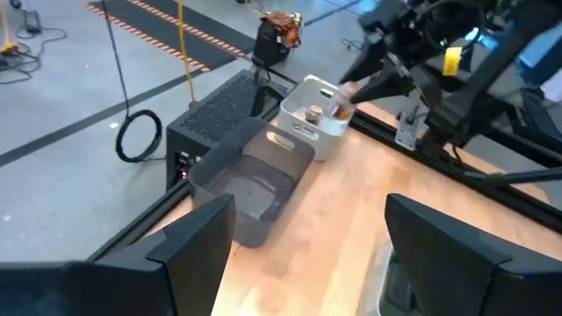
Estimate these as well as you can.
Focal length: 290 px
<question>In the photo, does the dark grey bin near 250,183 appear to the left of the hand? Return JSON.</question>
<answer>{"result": true}</answer>
